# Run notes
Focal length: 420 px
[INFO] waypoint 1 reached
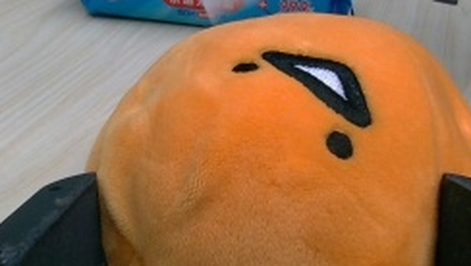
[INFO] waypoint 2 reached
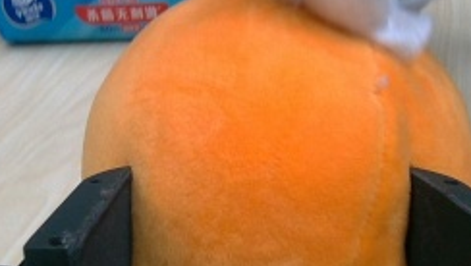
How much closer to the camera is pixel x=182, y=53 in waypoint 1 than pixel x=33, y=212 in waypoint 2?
3.5 in.
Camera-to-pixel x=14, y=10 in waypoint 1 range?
Approx. 13.2 in.
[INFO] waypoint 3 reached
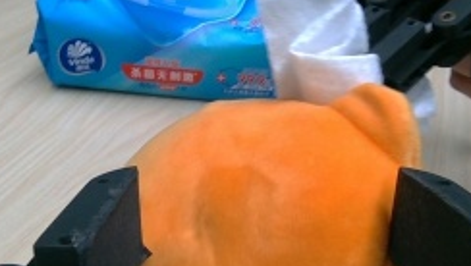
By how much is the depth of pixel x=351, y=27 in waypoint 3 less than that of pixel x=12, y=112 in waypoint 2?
4.1 in.
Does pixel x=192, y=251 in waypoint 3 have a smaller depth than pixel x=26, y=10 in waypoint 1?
Yep.
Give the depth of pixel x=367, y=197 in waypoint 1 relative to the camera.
Approx. 3.1 in.
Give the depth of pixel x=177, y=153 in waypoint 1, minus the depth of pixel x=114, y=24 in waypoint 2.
-7.9 in.
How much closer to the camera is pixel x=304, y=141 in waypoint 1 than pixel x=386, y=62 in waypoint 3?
2.5 in.
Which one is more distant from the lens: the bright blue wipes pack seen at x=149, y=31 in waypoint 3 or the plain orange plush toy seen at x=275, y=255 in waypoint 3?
The bright blue wipes pack.
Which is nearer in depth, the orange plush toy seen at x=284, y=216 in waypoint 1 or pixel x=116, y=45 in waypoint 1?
The orange plush toy seen at x=284, y=216 in waypoint 1.
